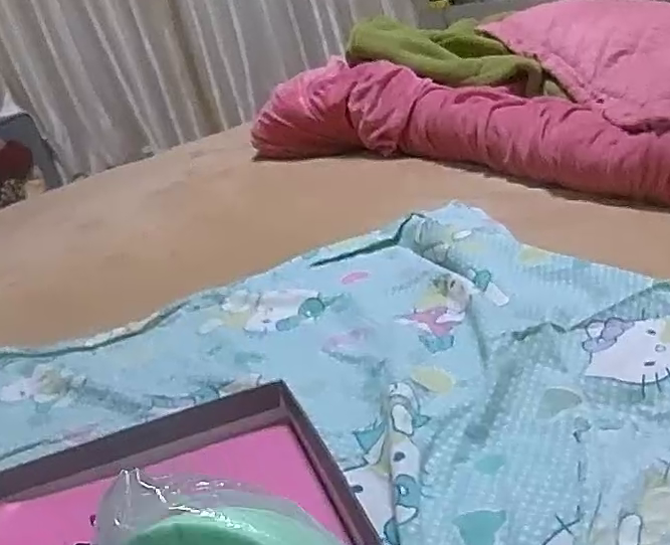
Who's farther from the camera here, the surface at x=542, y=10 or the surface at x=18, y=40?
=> the surface at x=18, y=40
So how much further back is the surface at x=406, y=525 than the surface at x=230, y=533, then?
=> 7.1 inches
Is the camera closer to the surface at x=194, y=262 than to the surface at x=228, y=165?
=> yes
